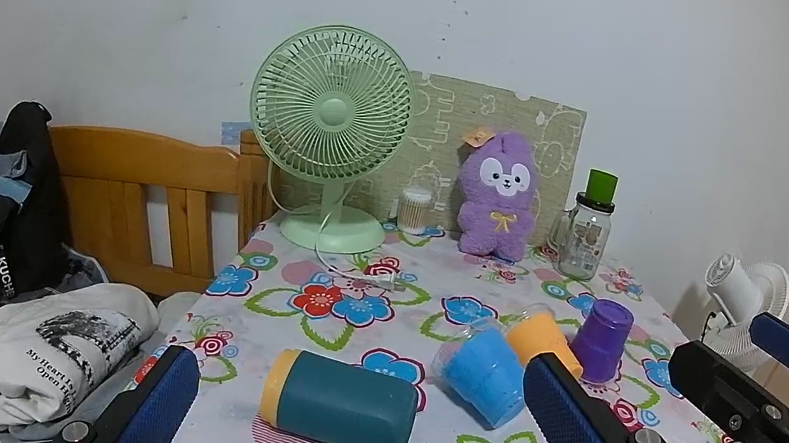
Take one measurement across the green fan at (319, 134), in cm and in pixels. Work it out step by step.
Actual span ~ 20.0 cm
Edges: (251, 119), (394, 152)
Apparent span = sqrt((394 - 251)**2 + (152 - 119)**2) = 147 px
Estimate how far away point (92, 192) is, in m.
0.74
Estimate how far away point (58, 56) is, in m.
0.66
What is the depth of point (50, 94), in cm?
69.0
